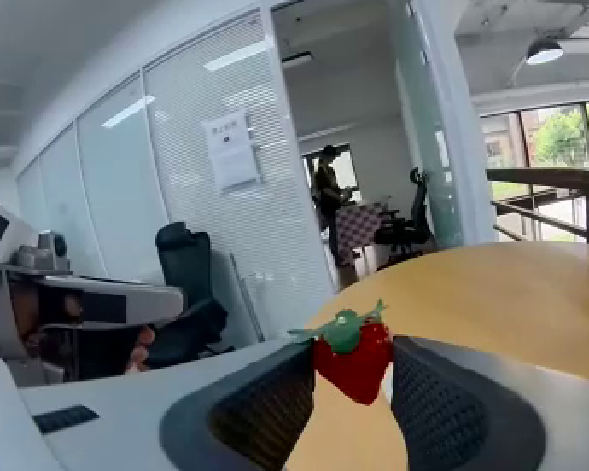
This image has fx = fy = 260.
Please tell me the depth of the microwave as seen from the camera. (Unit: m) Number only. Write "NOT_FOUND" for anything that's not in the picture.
NOT_FOUND
Find a red toy strawberry and give the pixel. Write "NOT_FOUND" for anything that's not in the picture.
(352, 362)
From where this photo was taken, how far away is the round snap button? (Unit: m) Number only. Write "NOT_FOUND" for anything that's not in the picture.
NOT_FOUND
What's the z-distance of the spot at pixel (275, 77) from the camera? (Unit: m) Number only.
1.43
depth from camera for the spot at pixel (239, 36)
(Unit: m) Number only.
1.44
